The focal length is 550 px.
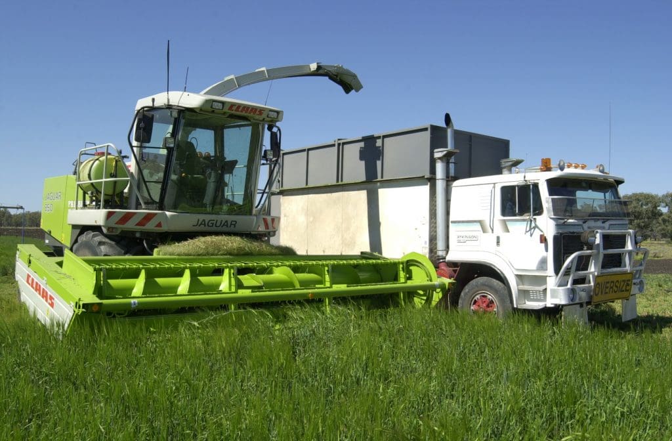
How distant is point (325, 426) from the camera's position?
9.05 ft

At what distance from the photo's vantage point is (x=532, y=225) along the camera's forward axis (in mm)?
6441

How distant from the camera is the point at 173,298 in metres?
4.58

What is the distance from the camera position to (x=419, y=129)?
8.15m

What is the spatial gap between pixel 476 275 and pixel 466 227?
0.67 meters

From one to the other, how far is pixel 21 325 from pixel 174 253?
173 cm

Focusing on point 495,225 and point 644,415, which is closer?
point 644,415

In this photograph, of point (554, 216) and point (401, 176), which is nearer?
point (554, 216)

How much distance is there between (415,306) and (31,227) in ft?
130

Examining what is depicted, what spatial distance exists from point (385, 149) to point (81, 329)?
5.60 meters

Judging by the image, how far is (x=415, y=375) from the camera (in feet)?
11.7

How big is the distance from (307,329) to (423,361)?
3.81ft

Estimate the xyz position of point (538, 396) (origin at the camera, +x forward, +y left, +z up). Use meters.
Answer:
(3.26, -1.21, -1.05)

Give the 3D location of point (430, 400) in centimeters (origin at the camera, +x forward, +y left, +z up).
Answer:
(325, -56, -107)

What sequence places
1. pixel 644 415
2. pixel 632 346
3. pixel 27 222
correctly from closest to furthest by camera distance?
pixel 644 415, pixel 632 346, pixel 27 222

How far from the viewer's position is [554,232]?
6254 millimetres

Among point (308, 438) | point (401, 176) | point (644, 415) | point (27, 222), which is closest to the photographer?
point (308, 438)

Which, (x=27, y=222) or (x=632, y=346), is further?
(x=27, y=222)

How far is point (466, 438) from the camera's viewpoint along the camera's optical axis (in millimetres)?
2721

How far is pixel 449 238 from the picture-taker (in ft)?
24.6

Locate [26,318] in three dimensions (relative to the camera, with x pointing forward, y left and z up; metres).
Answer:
(4.97, 2.81, -0.89)

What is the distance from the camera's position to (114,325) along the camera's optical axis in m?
4.21

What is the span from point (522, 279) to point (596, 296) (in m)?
0.82
